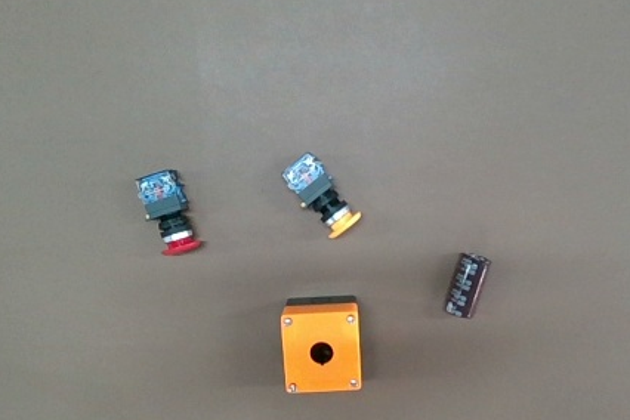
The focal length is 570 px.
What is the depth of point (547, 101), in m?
0.550
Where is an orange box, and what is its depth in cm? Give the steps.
Location: (317, 326)
Edges: (283, 346), (360, 342)
Size in pixels = sqrt((360 - 283)**2 + (346 - 342)**2) = 77 px
Real size ~ 7.2 cm
Distance from the camera = focal length * real size / size in pixels = 570 * 7.2 / 77 = 53.3 cm
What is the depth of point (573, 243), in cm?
58.1
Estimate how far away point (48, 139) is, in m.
0.548
